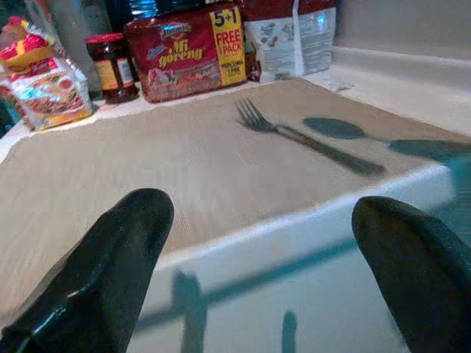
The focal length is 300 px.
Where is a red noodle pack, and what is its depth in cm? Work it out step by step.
Position in the image: (192, 48)
Endpoints: (134, 63), (244, 40)
Size in pixels = sqrt((244 - 134)^2 + (63 - 40)^2) = 112 px
True size: about 17.8 cm
Distance = focal length * true size / size in pixels = 300 * 17.8 / 112 = 47.7 cm
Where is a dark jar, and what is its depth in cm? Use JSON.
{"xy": [112, 66], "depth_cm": 48.6}
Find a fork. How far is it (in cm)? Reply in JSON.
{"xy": [294, 132], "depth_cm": 31.0}
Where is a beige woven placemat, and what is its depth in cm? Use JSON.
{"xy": [148, 162], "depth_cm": 29.6}
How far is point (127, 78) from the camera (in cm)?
50.3
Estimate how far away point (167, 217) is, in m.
0.099
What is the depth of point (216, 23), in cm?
46.4
